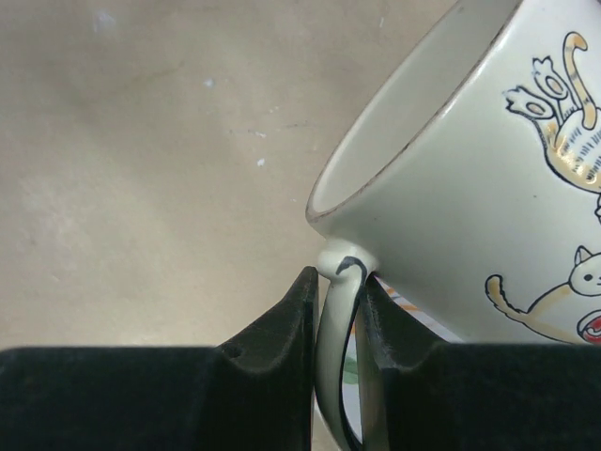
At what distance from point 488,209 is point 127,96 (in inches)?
11.66

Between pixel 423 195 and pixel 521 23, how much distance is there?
0.039 meters

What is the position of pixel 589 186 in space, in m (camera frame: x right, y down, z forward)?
(0.063, -0.009, 0.083)

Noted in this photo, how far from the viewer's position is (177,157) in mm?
315

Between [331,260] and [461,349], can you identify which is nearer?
[461,349]

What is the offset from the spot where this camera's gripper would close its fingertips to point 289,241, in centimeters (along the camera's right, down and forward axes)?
(-2.1, -0.5, 17.2)

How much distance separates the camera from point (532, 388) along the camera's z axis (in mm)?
30

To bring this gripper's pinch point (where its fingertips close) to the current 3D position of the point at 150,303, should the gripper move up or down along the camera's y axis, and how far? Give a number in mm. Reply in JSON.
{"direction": "down", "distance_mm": 39}

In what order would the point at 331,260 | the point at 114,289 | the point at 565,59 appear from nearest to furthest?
1. the point at 565,59
2. the point at 331,260
3. the point at 114,289

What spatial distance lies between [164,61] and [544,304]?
1.011 feet

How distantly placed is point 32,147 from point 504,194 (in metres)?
0.323

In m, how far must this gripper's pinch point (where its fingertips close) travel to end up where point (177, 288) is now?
0.195

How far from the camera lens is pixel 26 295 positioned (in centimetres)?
30.0

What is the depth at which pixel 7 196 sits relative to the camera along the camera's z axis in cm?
30.2

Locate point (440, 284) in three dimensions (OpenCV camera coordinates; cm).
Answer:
(3.7, 1.5, 10.4)

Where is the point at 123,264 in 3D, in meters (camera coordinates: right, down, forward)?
(-0.127, 0.028, 0.307)

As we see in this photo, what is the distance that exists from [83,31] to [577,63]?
334 millimetres

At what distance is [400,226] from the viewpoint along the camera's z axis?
95mm

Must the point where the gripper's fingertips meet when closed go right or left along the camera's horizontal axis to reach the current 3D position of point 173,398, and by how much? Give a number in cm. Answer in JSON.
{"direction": "left", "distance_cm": 2.4}

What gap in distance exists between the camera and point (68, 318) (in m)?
0.302

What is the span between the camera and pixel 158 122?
0.314m

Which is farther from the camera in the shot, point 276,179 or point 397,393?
point 276,179

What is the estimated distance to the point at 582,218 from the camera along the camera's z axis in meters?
0.085

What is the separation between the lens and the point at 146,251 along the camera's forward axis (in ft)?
1.015

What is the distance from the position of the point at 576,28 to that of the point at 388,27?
28.6cm

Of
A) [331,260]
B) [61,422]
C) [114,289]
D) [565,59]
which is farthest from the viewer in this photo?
[114,289]

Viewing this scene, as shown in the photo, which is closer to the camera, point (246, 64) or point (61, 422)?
point (61, 422)
